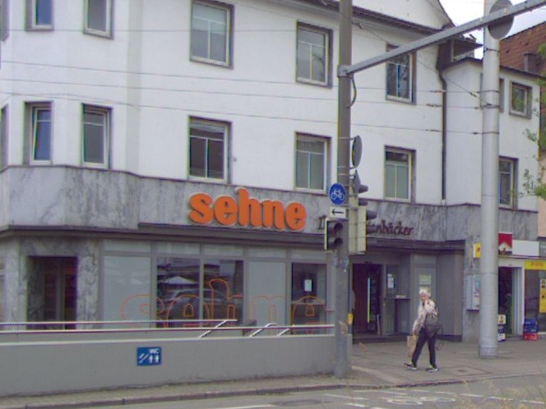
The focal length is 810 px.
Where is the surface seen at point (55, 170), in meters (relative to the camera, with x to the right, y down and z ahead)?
(-4.68, -0.67, 19.75)

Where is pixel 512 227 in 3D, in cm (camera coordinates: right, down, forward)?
(764, 64, 2515)

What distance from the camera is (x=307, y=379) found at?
14297 millimetres

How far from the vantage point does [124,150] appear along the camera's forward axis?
807 inches

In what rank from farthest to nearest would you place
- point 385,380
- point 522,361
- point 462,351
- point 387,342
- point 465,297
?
point 465,297 > point 387,342 > point 462,351 > point 522,361 > point 385,380

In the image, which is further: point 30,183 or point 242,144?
point 242,144

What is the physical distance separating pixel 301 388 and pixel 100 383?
3.19 meters

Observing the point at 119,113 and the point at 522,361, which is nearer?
the point at 522,361

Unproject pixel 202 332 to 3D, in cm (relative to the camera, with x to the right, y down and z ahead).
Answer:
(-148, 271, 1839)

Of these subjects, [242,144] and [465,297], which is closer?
[242,144]

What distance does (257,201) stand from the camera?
2223cm

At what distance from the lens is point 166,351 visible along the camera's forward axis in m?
14.5

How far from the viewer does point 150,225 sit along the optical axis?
67.3ft

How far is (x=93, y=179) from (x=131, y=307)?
120 inches

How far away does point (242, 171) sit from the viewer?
73.1ft

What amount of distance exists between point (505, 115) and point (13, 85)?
45.8 ft

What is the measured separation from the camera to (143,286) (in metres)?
20.7

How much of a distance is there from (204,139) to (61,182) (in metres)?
3.95

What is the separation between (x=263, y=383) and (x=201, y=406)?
9.80 ft

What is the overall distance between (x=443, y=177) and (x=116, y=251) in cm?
1029

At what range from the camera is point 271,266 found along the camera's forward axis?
2231cm

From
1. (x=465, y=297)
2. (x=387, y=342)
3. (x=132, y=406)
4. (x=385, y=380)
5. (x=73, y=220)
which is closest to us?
(x=132, y=406)

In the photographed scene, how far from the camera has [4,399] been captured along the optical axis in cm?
1237
